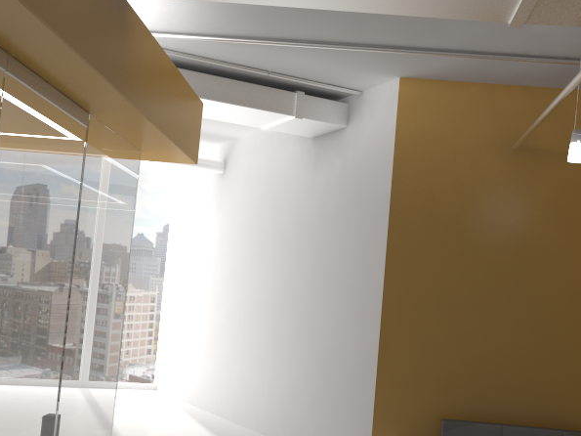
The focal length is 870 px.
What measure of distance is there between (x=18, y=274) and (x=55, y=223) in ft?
2.48

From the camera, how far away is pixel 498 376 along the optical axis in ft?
30.9

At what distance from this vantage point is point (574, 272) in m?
9.48

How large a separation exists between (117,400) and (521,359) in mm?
7668

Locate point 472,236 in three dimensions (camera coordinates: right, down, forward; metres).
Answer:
(2.03, 0.20, 9.61)

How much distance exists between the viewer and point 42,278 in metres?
6.66

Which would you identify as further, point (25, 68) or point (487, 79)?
point (487, 79)

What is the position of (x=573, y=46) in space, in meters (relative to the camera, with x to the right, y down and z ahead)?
(2.71, -1.64, 8.27)

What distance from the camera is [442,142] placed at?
9758mm

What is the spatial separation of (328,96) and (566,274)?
12.1 feet

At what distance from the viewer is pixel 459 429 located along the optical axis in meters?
9.01

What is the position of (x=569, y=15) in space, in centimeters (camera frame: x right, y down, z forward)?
(198, -144, 615)

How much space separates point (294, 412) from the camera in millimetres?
11235

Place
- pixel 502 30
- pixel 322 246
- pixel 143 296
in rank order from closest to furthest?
pixel 502 30, pixel 322 246, pixel 143 296

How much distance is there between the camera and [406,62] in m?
9.27

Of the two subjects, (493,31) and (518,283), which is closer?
(493,31)

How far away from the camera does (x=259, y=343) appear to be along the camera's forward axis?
12524 millimetres

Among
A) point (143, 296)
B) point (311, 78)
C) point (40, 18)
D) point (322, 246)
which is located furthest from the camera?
point (143, 296)

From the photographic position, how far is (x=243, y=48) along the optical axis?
9321 mm

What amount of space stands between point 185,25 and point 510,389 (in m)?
5.18

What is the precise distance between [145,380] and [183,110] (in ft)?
29.8

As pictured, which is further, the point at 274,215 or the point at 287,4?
the point at 274,215

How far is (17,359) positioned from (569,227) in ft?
20.0
